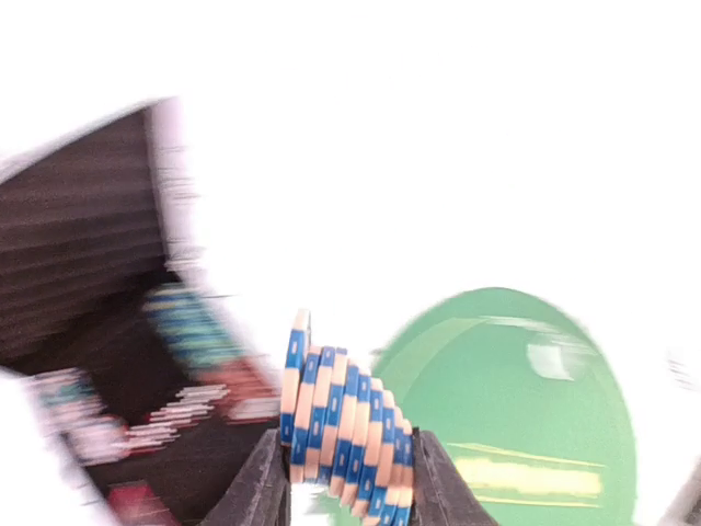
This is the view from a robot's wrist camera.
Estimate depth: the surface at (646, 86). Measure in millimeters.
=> 554 millimeters.
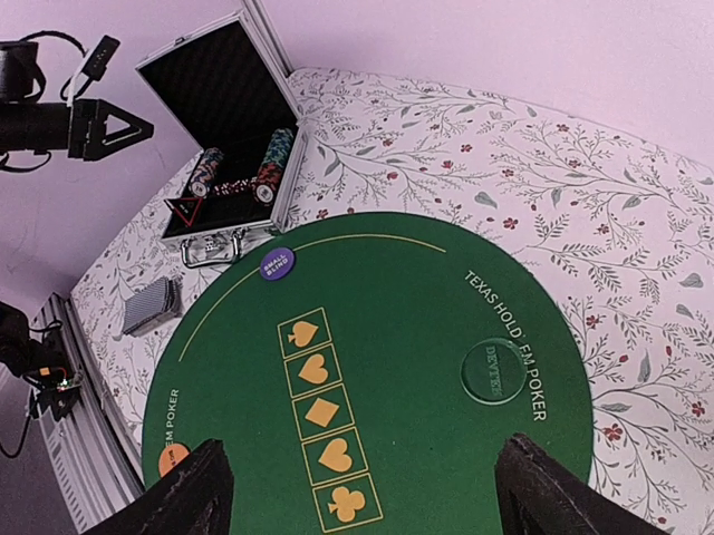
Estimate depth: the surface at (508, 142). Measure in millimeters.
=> 466 millimeters.
